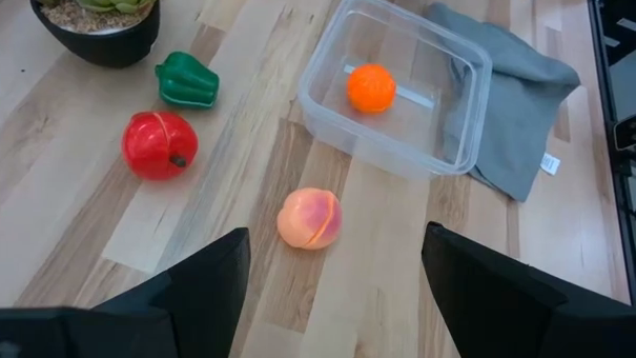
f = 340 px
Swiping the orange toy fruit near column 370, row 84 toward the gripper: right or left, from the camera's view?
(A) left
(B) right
A
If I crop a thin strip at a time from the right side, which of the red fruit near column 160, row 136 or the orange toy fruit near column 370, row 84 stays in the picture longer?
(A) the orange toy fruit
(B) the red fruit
B
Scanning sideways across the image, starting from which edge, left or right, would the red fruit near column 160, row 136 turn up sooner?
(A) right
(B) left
B
